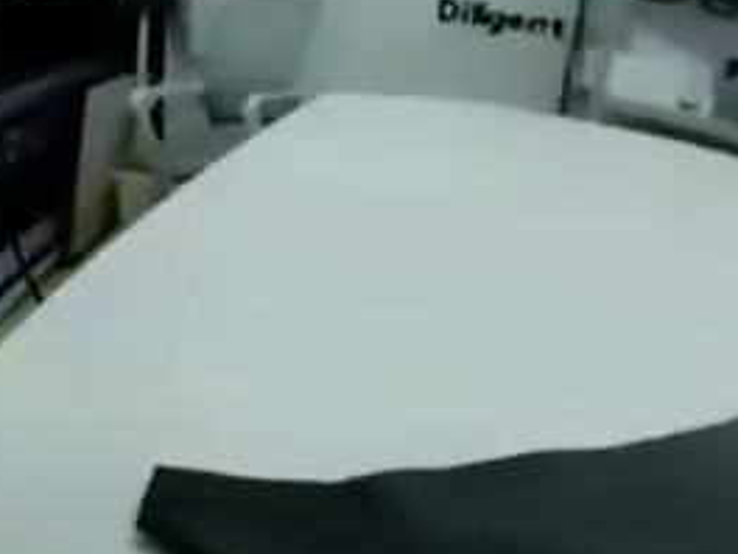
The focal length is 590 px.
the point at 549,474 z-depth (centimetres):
17.0
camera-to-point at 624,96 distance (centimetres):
179.8
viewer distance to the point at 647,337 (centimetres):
26.1
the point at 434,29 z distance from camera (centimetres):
234.7
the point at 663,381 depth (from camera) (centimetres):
22.7
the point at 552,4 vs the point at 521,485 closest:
point at 521,485
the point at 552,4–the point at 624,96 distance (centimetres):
71.7
